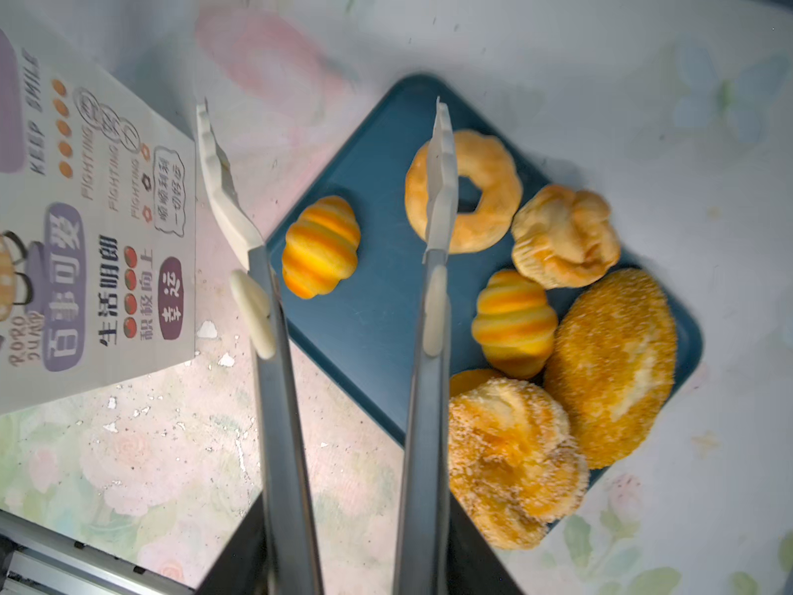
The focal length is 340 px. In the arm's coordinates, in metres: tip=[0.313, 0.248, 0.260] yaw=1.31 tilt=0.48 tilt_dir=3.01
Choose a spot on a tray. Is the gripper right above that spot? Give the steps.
Tray: pixel (370, 319)
Going straight down, the gripper lands at: (362, 368)
Error right in the picture ≈ 0.009 m
Error up in the picture ≈ 0.046 m
Picture right, in the arm's axes = (cos(yaw), sin(yaw)) = (cos(1.31), sin(1.31)) = (0.258, 0.966)
Picture up, in the arm's axes = (-sin(yaw), cos(yaw)) = (-0.966, 0.258)
Move = error right · picture right + error up · picture up = 0.009 · (0.258, 0.966) + 0.046 · (-0.966, 0.258) = (-0.042, 0.021) m
Target = tip + move = (0.313, 0.248) + (-0.042, 0.021) = (0.271, 0.269) m
Distance to move = √((-0.042)² + 0.021²) = 0.047 m
Lined up (within 0.02 m)? 0.047 ≥ 0.02, so no
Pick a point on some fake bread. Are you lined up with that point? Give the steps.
Fake bread: pixel (612, 361)
Going straight down, the gripper lands at: (362, 368)
Error right in the picture ≈ 0.202 m
Error up in the picture ≈ 0.016 m
Picture right, in the arm's axes = (cos(yaw), sin(yaw)) = (cos(1.31), sin(1.31)) = (0.258, 0.966)
Picture up, in the arm's axes = (-sin(yaw), cos(yaw)) = (-0.966, 0.258)
Move = error right · picture right + error up · picture up = 0.202 · (0.258, 0.966) + 0.016 · (-0.966, 0.258) = (0.037, 0.199) m
Target = tip + move = (0.313, 0.248) + (0.037, 0.199) = (0.350, 0.447) m
Distance to move = √(0.037² + 0.199²) = 0.202 m
Lined up (within 0.02 m)? 0.202 ≥ 0.02, so no
